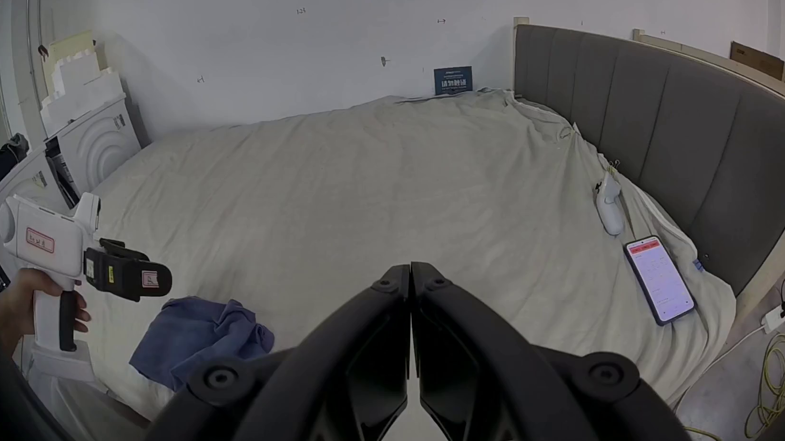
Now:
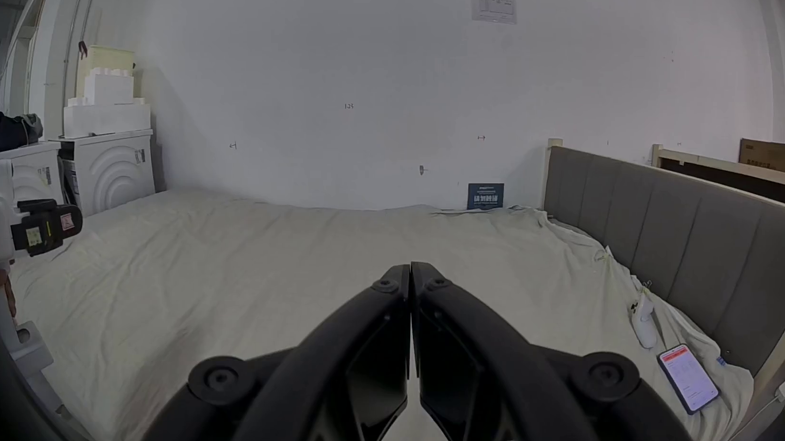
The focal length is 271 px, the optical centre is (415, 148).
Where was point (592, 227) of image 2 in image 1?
[558, 104]
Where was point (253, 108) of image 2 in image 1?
[211, 38]
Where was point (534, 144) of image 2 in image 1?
[499, 24]
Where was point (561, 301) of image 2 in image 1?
[518, 176]
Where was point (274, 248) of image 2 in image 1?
[244, 161]
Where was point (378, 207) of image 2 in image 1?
[347, 105]
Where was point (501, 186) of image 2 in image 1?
[468, 70]
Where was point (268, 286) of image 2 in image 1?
[236, 196]
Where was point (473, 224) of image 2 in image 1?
[438, 108]
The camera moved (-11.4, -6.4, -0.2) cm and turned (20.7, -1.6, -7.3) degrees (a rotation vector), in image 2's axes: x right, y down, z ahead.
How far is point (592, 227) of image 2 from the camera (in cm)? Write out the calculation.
Match in image 1: (558, 104)
Lens distortion: too large to triangulate
Depth ~ 74.0 cm
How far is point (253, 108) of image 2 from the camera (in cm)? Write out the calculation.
Match in image 1: (211, 38)
Lens distortion: too large to triangulate
Depth ~ 117.8 cm
